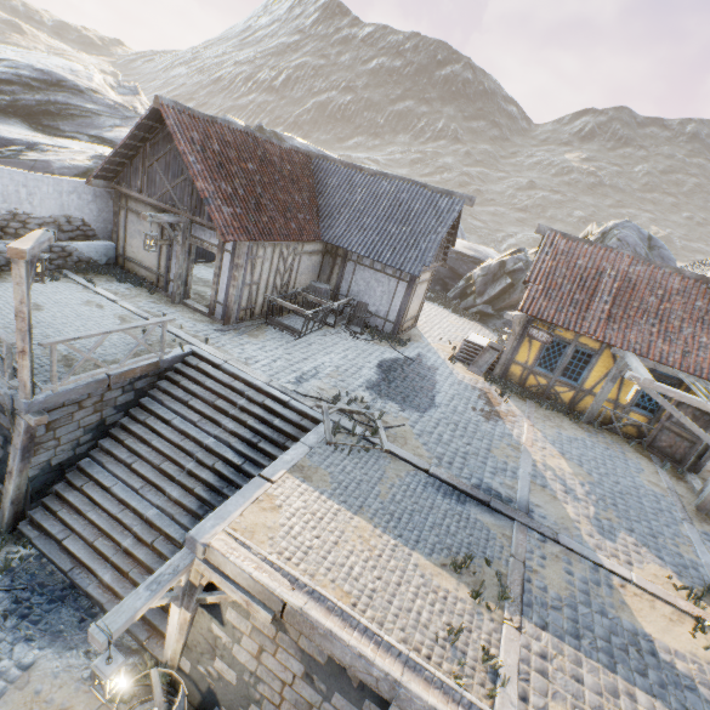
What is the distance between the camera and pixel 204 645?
6597mm

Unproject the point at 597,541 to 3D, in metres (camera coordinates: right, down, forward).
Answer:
(5.21, 4.00, 8.47)

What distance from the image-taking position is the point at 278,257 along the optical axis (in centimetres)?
1366

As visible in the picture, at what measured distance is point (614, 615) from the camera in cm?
687

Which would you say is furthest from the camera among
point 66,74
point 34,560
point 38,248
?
point 66,74

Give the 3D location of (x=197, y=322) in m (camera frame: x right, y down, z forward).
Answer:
(-5.11, -1.09, 12.55)

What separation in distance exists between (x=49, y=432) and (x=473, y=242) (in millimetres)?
51305

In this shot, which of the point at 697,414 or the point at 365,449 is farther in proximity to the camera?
the point at 697,414

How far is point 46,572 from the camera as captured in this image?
317 inches

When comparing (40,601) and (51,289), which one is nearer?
(40,601)

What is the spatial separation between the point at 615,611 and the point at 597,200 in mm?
87708

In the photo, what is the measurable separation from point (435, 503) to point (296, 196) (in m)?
12.1

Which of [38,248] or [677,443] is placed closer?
[38,248]

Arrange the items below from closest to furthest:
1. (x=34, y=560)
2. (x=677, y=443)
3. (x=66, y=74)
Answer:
(x=34, y=560), (x=677, y=443), (x=66, y=74)

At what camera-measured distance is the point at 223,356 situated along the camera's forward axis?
11.0 meters

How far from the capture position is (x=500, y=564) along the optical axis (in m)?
7.21

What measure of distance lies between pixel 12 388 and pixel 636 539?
13.6m

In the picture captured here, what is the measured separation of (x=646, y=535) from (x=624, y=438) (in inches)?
215

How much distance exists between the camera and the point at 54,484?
8.91 metres

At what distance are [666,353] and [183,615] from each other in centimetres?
1477

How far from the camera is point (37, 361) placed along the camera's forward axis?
28.3 feet

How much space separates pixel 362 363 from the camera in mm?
13233

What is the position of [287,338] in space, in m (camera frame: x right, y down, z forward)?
(-2.35, -0.61, 13.39)
